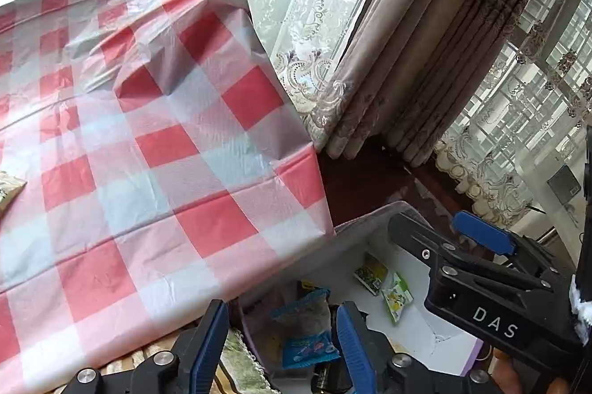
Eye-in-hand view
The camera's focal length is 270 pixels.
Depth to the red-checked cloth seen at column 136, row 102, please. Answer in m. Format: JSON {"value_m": 0.279}
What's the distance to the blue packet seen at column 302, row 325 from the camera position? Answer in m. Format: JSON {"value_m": 0.302}
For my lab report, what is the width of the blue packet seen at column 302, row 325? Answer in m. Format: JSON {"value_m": 0.062}
